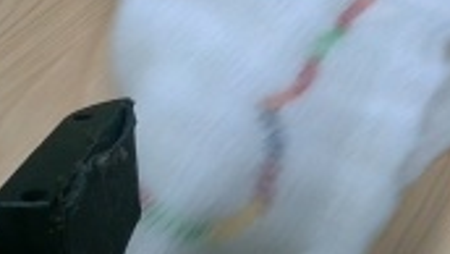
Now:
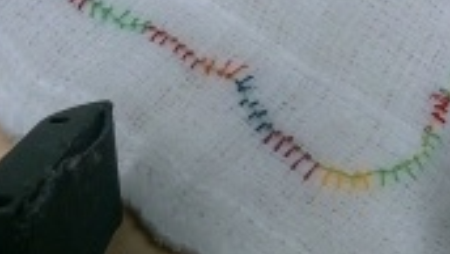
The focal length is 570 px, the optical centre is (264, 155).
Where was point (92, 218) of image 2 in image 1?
on the gripper
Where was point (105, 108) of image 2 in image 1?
on the gripper
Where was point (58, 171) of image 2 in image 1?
on the gripper
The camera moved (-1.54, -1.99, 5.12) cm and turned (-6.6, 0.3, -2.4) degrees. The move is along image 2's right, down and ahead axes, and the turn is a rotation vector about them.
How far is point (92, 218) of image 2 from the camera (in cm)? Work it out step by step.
Match in image 1: it moves with the camera, so can't triangulate
Depth ≈ 8.2 cm
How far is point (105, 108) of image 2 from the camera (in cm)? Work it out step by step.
Match in image 1: it moves with the camera, so can't triangulate
Depth ≈ 8.9 cm
